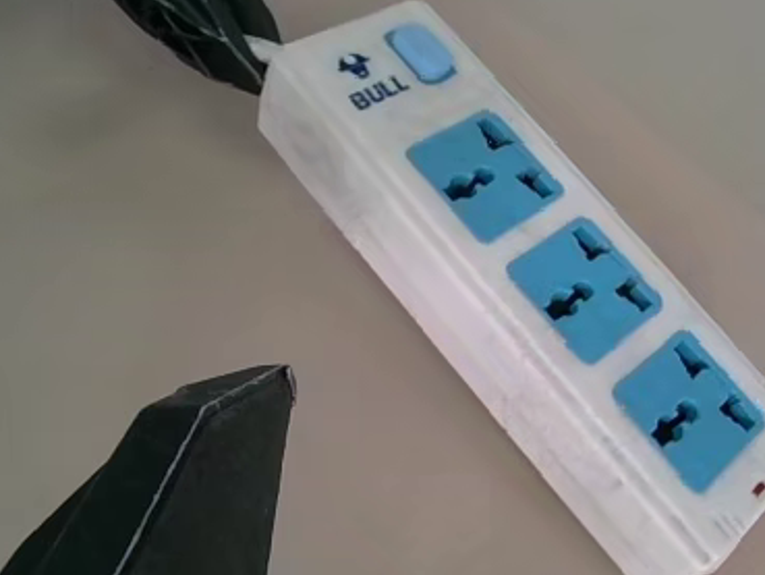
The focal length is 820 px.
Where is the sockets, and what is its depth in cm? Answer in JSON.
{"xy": [531, 279], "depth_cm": 23.5}
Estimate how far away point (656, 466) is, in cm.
21.6
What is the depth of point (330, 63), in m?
0.251
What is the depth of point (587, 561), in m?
0.228
